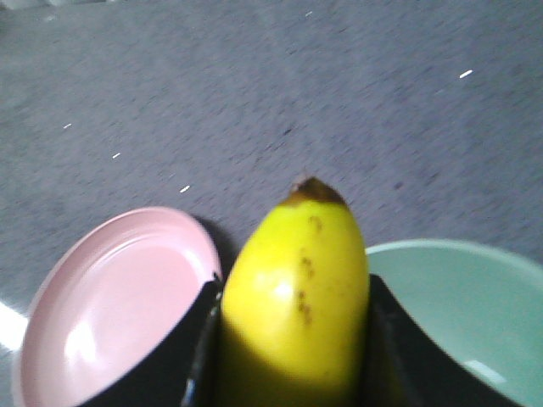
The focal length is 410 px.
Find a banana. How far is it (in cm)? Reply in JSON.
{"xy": [297, 292], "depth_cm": 8.6}
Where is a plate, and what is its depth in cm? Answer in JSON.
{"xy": [114, 297], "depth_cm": 39.3}
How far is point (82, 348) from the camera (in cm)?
37.7
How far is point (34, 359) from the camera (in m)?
0.369
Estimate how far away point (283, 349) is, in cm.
8.3
